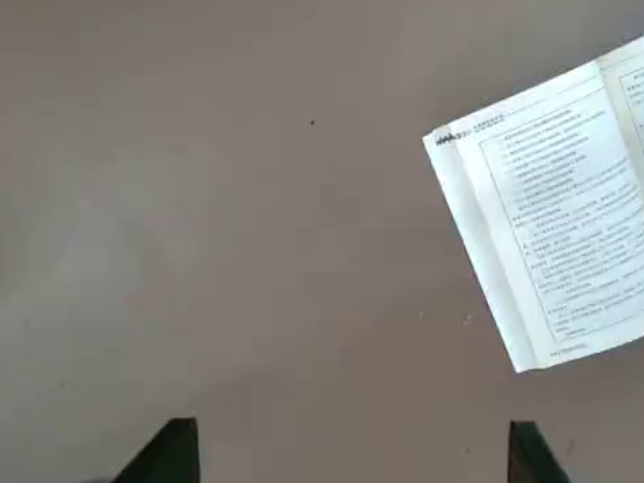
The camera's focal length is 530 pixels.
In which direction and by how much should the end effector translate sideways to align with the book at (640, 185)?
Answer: 230 mm to the right
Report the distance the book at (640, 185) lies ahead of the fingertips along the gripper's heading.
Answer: 325 mm
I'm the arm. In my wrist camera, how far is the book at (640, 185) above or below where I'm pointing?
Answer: 75 mm up
